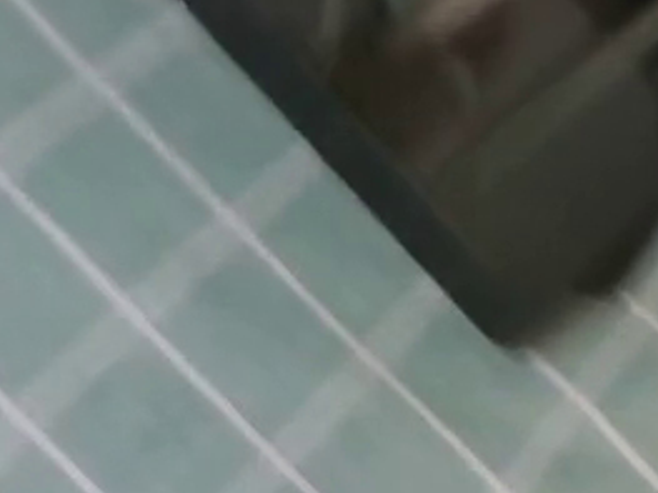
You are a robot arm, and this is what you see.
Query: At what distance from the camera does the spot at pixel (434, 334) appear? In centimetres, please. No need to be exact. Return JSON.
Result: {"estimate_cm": 39}
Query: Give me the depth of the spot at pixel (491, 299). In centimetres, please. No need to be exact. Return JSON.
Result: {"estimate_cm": 39}
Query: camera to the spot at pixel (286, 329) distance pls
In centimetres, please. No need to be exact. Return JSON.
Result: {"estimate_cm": 38}
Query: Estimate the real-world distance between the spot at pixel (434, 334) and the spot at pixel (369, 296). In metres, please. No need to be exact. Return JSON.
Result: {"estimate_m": 0.02}
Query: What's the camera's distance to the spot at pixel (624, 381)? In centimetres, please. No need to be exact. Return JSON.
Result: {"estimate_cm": 41}
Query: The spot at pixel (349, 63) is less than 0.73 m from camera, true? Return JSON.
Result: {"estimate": true}
